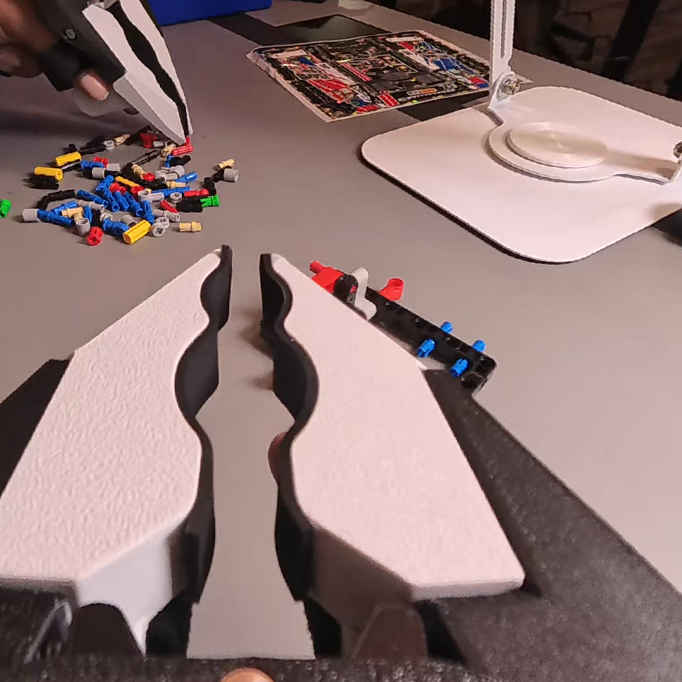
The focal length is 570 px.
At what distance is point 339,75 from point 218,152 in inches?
7.02

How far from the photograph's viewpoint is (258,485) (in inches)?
8.13

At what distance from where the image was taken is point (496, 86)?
43.7 centimetres

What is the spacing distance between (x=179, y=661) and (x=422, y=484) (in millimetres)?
38

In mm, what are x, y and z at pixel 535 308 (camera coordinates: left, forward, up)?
(-90, 293, 17)

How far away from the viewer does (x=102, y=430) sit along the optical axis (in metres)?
0.079

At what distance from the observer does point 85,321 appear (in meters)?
0.254

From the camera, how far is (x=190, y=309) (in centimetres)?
10.5

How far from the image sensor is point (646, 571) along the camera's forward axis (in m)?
0.073

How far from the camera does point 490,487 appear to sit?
0.261 ft

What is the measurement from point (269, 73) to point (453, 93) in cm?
16.0

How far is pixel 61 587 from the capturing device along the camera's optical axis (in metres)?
0.060

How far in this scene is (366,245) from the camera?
1.050 feet

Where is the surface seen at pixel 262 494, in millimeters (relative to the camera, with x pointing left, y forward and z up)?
(30, 205, -54)

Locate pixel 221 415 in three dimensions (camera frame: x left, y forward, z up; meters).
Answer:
(0.050, 0.226, -0.029)
